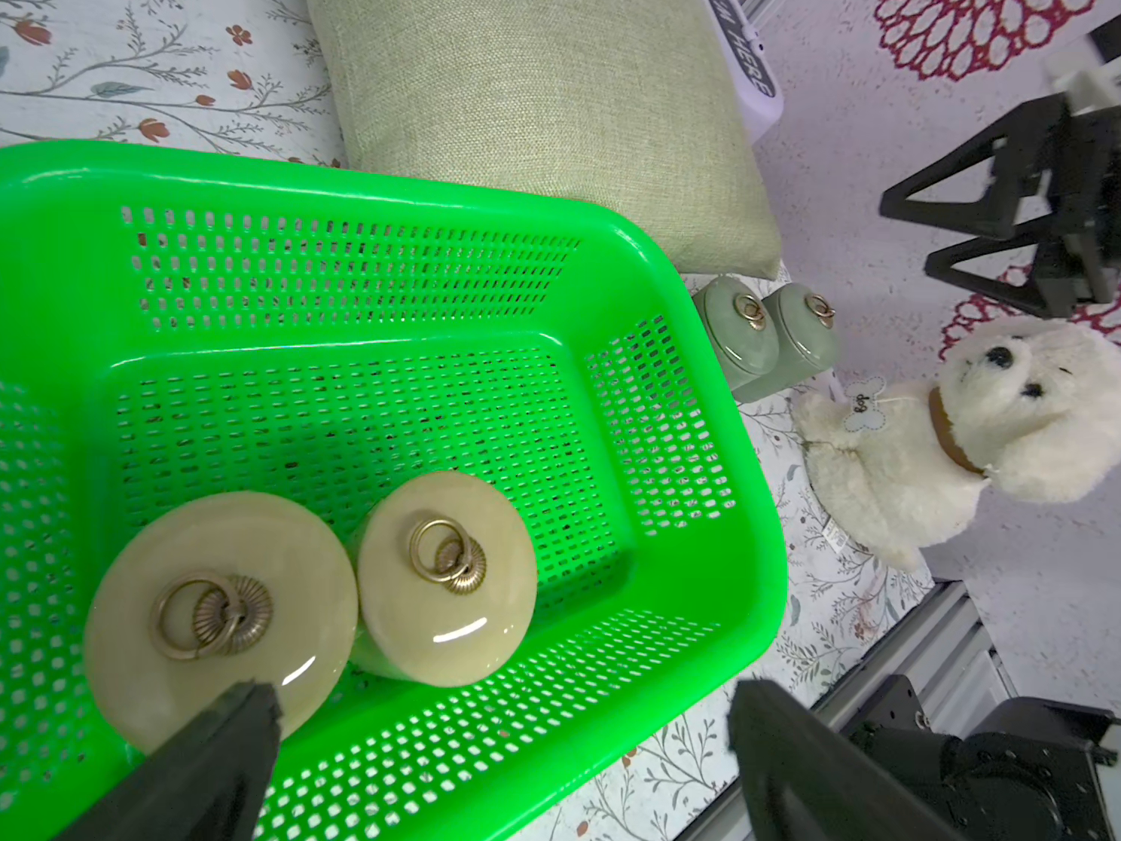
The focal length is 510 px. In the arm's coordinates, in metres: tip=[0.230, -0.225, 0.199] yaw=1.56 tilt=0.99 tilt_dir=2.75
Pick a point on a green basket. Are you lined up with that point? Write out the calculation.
Green basket: at (138, 329)
Going straight down, the gripper lands at: (328, 681)
Error right in the picture ~ -0.112 m
Error up in the picture ~ 0.146 m
Picture right, in the arm's axes = (cos(yaw), sin(yaw)) = (cos(1.56), sin(1.56)) = (0.011, 1.000)
Picture up, in the arm's axes = (-sin(yaw), cos(yaw)) = (-1.000, 0.011)
Move = error right * picture right + error up * picture up = -0.112 * (0.011, 1.000) + 0.146 * (-1.000, 0.011) = (-0.147, -0.110) m
New position = tip + move = (0.230, -0.225) + (-0.147, -0.110) = (0.083, -0.335) m
Length of the move = sqrt((-0.147)**2 + (-0.110)**2) = 0.184 m
Lined up (within 0.02 m)? 0.184 >= 0.02, so no
